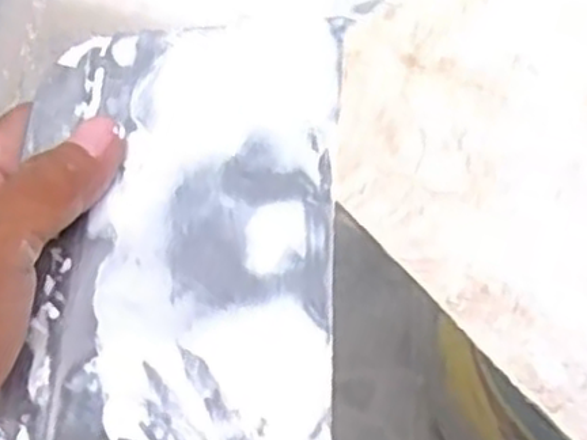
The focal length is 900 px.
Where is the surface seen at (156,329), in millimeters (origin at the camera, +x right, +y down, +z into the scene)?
(-37, 29, 237)

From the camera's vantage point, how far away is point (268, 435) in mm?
221

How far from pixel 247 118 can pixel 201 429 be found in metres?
0.09

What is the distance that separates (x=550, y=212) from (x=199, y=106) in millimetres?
275

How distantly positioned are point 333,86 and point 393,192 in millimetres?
224

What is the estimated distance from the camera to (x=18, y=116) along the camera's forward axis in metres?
0.28

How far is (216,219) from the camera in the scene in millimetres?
251

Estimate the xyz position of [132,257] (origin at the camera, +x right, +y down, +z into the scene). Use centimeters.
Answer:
(-4.5, 1.0, 24.8)

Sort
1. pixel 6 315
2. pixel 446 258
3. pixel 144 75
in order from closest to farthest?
pixel 6 315 < pixel 144 75 < pixel 446 258

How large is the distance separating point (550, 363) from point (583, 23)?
19.5 centimetres

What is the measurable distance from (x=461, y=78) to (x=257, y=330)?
316mm

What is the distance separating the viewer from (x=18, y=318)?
0.731ft

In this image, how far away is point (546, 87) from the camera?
1.693 ft

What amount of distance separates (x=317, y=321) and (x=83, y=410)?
0.213ft

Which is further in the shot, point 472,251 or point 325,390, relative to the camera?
point 472,251

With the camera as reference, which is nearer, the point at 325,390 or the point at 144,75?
the point at 325,390

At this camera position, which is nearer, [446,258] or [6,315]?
[6,315]

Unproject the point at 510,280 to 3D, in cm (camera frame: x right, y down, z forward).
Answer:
(10.9, 3.1, 47.7)

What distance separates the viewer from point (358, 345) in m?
0.76

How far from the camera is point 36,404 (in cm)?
22.8

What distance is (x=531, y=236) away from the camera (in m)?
0.49

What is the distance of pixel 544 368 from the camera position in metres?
0.46

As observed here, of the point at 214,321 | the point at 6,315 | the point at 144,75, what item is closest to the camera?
the point at 6,315
